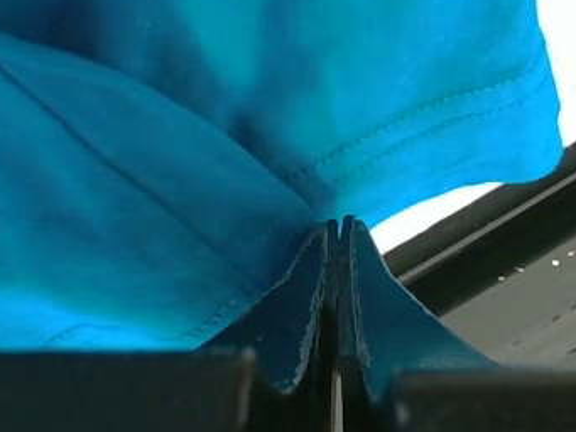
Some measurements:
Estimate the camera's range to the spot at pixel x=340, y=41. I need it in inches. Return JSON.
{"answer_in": 4.7}
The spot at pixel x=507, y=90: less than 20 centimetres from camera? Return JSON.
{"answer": true}
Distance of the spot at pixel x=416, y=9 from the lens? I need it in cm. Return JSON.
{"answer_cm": 11.9}
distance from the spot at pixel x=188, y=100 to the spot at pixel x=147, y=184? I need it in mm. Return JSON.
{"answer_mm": 18}
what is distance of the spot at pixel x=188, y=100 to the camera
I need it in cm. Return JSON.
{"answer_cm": 12.1}
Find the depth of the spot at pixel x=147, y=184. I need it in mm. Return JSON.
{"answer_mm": 127}
